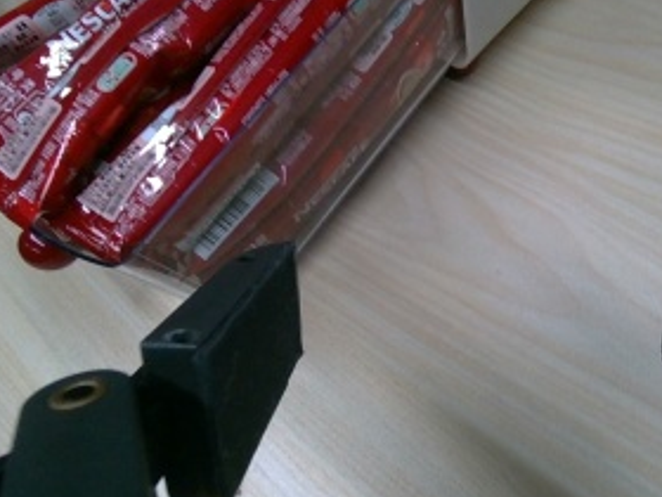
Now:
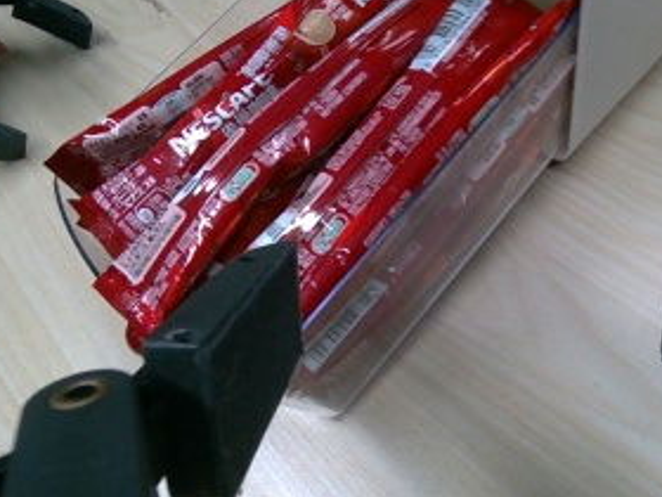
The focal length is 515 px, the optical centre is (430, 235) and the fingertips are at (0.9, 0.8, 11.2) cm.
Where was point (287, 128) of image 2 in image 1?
[166, 22]
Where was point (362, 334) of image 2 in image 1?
[258, 226]
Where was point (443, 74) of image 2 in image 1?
out of view
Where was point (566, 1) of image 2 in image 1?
out of view
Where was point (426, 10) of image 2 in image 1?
out of view
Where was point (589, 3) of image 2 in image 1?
out of view
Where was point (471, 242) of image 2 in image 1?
[371, 144]
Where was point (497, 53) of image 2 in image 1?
out of view
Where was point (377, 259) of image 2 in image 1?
[259, 140]
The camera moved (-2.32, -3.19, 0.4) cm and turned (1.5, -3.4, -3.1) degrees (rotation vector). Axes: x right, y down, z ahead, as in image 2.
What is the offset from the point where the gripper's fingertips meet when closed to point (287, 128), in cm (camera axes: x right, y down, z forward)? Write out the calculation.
In image 1: (166, 22)
Lens distortion: small
Without the rotation = (166, 22) rotated by (-1.5, 3.4, 3.1) degrees = (217, 31)
Parallax in y = 31 - 128 = -97 px
Pixels from centre = 31 - 235 = -204 px
Depth = (focal length * move down - pixels from centre * move ahead) / parallax = (515 * (-3.19) - (-204) * 0.4) / (-97) = (-1642.85 - (-81.6)) / (-97) = -1561.25 / (-97) = 16.1 cm
Right of the camera = (x - centre x) * depth / focal length = (287 - 430) * 16.1 / 515 = -4.5 cm
Down from the camera = (y - centre y) * depth / focal length = (128 - 235) * 16.1 / 515 = -3.3 cm
Offset = (right, down, depth) - fingertips = (-4.5, -3.3, 16.1) - (0.9, 0.8, 11.2) = (-5.4, -4.1, 4.9) cm
If I closed now, would that point be between the fingertips? no
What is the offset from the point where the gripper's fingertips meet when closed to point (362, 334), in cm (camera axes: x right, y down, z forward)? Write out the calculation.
In image 1: (258, 226)
Lens distortion: small
Without the rotation = (258, 226) rotated by (-1.5, 3.4, 3.1) degrees = (292, 231)
Parallax in y = 231 - 334 = -103 px
Pixels from centre = 231 - 235 = -4 px
Depth = (focal length * move down - pixels from centre * move ahead) / parallax = (515 * (-3.19) - (-4) * 0.4) / (-103) = (-1642.85 - (-1.6)) / (-103) = -1641.25 / (-103) = 15.9 cm
Right of the camera = (x - centre x) * depth / focal length = (362 - 430) * 15.9 / 515 = -2.1 cm
Down from the camera = (y - centre y) * depth / focal length = (334 - 235) * 15.9 / 515 = 3.1 cm
Offset = (right, down, depth) - fingertips = (-2.1, 3.1, 15.9) - (0.9, 0.8, 11.2) = (-3.0, 2.3, 4.7) cm
If I closed now, would that point be between the fingertips? no
